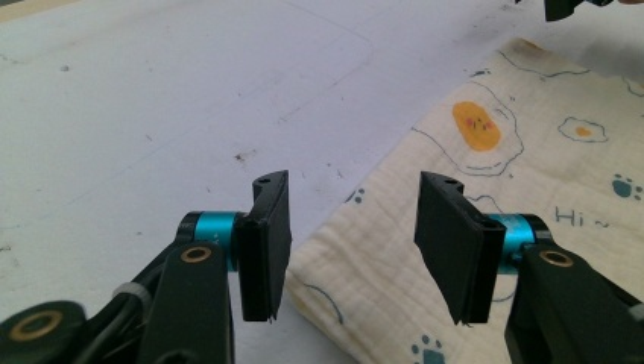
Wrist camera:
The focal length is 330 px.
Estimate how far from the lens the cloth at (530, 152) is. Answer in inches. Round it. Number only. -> 8
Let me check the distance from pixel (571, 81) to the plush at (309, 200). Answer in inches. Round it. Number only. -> Not in this picture.
